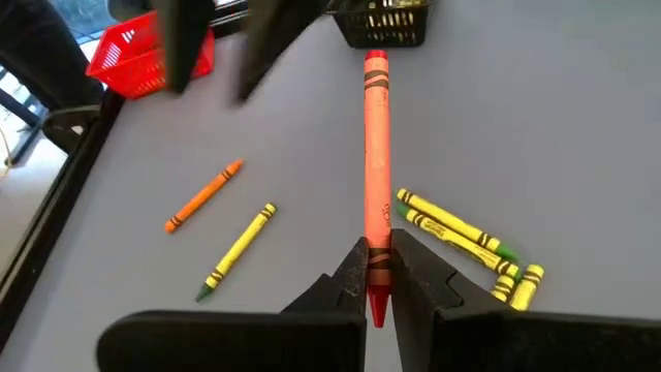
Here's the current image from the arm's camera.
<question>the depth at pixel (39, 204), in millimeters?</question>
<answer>Around 341 mm.</answer>
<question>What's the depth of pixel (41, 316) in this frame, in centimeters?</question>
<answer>Around 27.5 cm.</answer>
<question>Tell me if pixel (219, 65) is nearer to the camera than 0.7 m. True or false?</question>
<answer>True.</answer>
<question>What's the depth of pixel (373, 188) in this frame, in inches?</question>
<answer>Around 4.1 in.</answer>
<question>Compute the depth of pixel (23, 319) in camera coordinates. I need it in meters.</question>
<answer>Around 0.278 m.</answer>
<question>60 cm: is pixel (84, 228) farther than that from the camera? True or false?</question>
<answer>False.</answer>
